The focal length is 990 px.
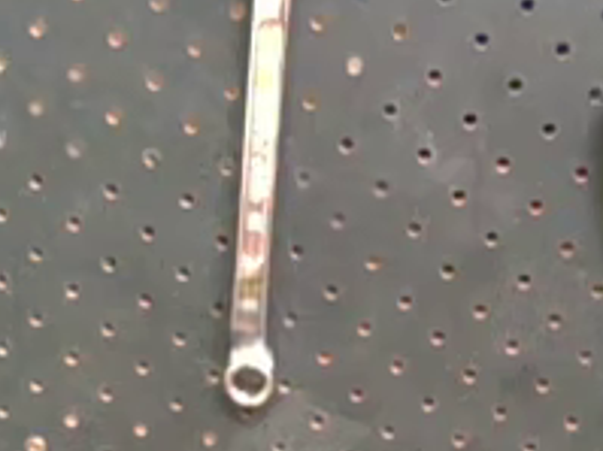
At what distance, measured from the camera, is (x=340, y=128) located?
32.3 centimetres

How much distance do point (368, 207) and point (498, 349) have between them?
68 millimetres

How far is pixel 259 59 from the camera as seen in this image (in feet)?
1.026

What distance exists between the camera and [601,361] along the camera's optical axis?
0.335 meters

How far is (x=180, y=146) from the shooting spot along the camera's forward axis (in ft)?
1.091

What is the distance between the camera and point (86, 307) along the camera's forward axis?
0.356 meters

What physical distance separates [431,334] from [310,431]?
5.9 centimetres

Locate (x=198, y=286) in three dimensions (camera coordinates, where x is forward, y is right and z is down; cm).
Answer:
(34.7, -3.5, 2.1)

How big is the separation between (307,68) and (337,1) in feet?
0.077

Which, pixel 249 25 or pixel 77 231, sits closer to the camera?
pixel 249 25

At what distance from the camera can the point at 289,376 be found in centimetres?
35.4

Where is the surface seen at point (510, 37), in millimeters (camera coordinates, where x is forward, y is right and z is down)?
(307, 66, -59)

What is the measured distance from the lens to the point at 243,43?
0.319m

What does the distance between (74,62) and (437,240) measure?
134 millimetres

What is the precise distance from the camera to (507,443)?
1.149 ft

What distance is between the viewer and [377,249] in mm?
334

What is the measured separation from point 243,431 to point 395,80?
0.463 ft

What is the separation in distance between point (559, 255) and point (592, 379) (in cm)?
4.8

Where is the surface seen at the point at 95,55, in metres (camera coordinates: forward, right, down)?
(0.327, -0.067, -0.055)
